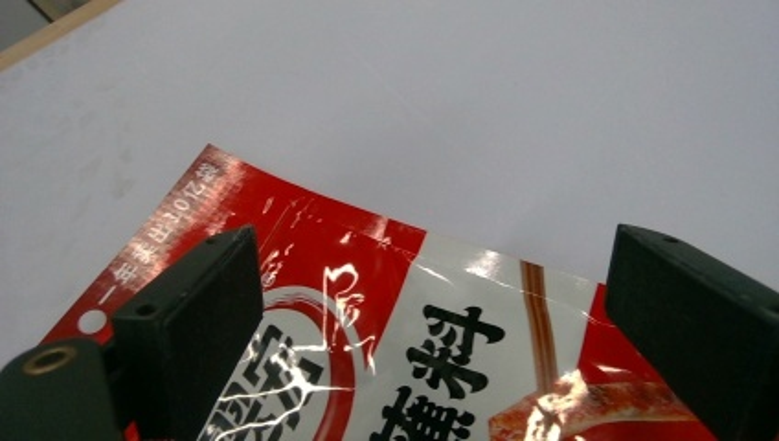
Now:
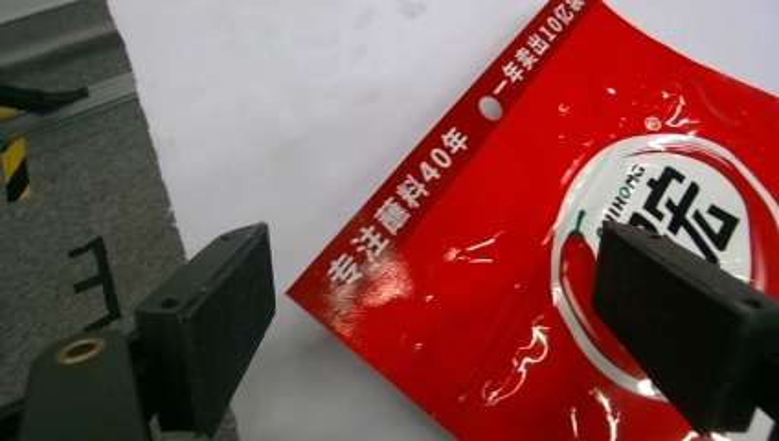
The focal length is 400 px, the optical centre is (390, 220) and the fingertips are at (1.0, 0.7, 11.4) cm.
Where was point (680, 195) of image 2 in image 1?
[277, 353]
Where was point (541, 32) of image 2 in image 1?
[166, 217]
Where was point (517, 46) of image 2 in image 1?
[136, 242]
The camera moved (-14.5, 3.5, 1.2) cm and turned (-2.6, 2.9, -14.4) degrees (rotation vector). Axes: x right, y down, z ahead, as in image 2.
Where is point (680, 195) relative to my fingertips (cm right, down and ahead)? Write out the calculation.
Match in image 1: (277, 353)
Lens distortion: small
With the camera's turn undone = (277, 353) rotated by (2.6, -2.9, 14.4) degrees = (229, 301)
Shift in x = 229 - 680 = -451 px
Pixels from centre = 229 - 390 = -161 px
Depth = (focal length · move right - pixels from centre · move ahead) / shift = (400 · (-14.5) - (-161) · 1.2) / (-451) = (-5800 - (-193.2)) / (-451) = -5606.8 / (-451) = 12.4 cm
Right of the camera = (x - centre x) · depth / focal length = (680 - 390) · 12.4 / 400 = 9.0 cm
Down from the camera = (y - centre y) · depth / focal length = (195 - 220) · 12.4 / 400 = -0.8 cm
From the fingertips = (right, down, depth) - fingertips = (9.0, -0.8, 12.4) - (1.0, 0.7, 11.4) = (8.0, -1.5, 1.0) cm
Between the fingers? no
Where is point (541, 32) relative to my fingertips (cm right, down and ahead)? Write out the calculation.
Match in image 1: (166, 217)
Lens distortion: small
With the camera's turn undone = (166, 217) rotated by (2.6, -2.9, 14.4) degrees = (148, 138)
Shift in x = 148 - 541 = -393 px
Pixels from centre = 148 - 390 = -242 px
Depth = (focal length · move right - pixels from centre · move ahead) / shift = (400 · (-14.5) - (-242) · 1.2) / (-393) = (-5800 - (-290.4)) / (-393) = -5509.6 / (-393) = 14.0 cm
Right of the camera = (x - centre x) · depth / focal length = (541 - 390) · 14.0 / 400 = 5.3 cm
Down from the camera = (y - centre y) · depth / focal length = (32 - 220) · 14.0 / 400 = -6.6 cm
From the fingertips = (right, down, depth) - fingertips = (5.3, -6.6, 14.0) - (1.0, 0.7, 11.4) = (4.3, -7.3, 2.6) cm
Between the fingers? no
